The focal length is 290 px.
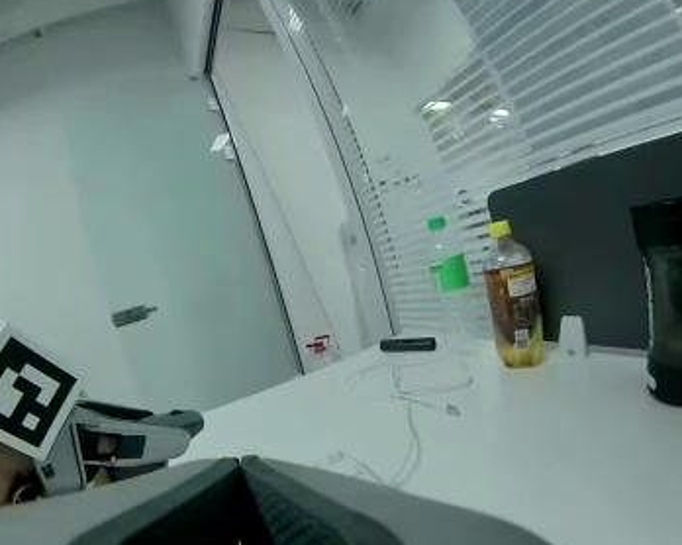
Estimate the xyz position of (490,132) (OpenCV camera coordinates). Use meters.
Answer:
(0.275, -0.245, 0.523)

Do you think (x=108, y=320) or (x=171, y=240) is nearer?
(x=108, y=320)

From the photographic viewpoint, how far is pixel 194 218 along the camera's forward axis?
1.433m

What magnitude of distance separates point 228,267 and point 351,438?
1.313 meters

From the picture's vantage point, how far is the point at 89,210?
3.731 feet

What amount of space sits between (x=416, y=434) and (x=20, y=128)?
223.9cm

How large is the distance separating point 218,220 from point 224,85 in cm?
96.9

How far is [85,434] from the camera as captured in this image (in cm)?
13.2

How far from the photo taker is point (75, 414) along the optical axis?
0.441 ft

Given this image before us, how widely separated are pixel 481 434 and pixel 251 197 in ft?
5.245

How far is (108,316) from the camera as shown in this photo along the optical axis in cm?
112.0

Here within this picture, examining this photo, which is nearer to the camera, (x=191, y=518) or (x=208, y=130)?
(x=191, y=518)

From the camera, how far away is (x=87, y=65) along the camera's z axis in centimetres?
124.2

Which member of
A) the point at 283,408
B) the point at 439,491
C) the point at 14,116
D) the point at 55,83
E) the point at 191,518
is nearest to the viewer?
the point at 191,518

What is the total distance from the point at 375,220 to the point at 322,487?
0.778 m

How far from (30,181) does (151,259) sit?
85.5 centimetres

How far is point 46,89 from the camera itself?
1.090 meters

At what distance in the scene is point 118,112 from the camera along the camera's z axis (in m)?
1.297

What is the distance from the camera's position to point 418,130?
0.649 meters

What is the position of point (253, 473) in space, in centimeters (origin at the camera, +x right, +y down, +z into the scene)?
(-2.5, 6.6, 8.2)

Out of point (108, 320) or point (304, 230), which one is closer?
point (108, 320)

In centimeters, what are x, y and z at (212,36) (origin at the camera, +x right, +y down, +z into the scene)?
(-58.8, -133.0, 132.9)

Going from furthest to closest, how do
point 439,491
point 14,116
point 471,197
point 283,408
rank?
1. point 14,116
2. point 471,197
3. point 283,408
4. point 439,491
